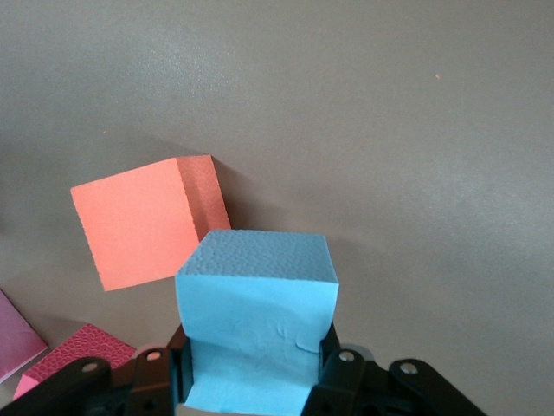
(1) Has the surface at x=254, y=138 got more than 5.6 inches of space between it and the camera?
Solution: Yes.
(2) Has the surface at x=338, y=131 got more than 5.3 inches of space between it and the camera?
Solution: Yes.
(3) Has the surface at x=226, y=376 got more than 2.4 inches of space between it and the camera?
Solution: Yes.
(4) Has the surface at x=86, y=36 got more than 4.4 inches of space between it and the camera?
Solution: Yes.
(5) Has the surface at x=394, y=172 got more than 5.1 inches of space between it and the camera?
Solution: Yes.
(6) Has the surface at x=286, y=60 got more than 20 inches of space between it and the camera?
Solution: No.
